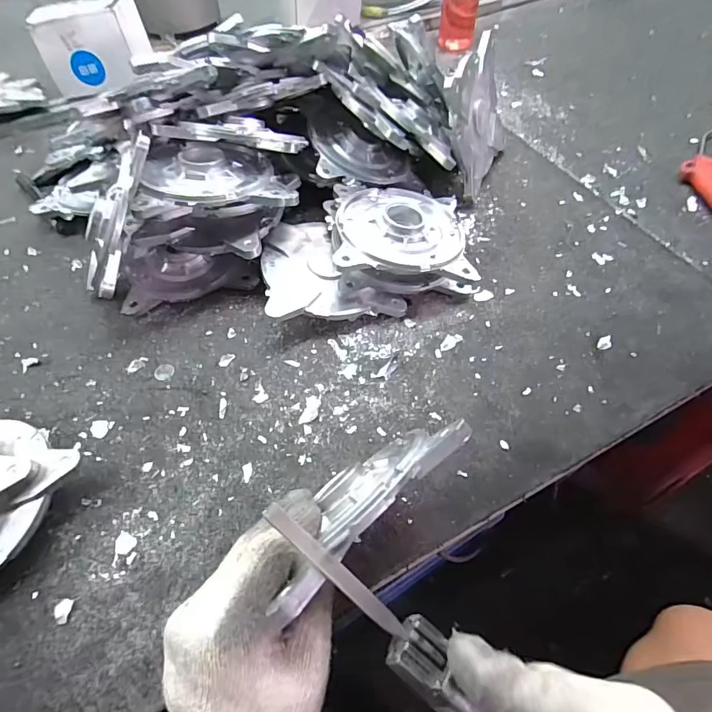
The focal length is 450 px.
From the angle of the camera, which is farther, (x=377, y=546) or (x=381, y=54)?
(x=381, y=54)

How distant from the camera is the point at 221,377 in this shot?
43.8 centimetres

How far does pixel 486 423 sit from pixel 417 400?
6.5cm

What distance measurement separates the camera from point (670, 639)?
1.556 feet

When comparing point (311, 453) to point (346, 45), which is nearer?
point (311, 453)

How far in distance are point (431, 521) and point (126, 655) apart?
0.238 meters

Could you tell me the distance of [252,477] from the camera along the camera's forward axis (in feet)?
1.260

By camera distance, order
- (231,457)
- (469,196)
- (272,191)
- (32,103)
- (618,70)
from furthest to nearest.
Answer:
(618,70) > (32,103) > (469,196) > (272,191) > (231,457)

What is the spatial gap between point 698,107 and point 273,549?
2.687ft

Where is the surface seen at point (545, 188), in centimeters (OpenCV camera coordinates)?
(24.6, -21.7, 58.0)

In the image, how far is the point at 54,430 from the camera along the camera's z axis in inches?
15.96

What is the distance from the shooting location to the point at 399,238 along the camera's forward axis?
0.462 meters

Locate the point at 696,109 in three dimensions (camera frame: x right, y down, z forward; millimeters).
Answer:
(490, -355, 645)

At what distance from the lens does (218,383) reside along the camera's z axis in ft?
1.428

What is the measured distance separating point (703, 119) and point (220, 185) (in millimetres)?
675

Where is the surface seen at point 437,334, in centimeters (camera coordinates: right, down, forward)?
(8.4, -2.3, 46.3)

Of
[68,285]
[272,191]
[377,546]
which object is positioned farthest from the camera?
[68,285]

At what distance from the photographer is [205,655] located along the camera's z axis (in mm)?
213

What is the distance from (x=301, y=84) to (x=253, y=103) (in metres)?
0.063

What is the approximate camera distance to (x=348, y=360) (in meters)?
0.448

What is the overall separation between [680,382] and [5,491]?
1.914 ft

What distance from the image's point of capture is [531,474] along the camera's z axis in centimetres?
38.2

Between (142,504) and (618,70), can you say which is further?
(618,70)
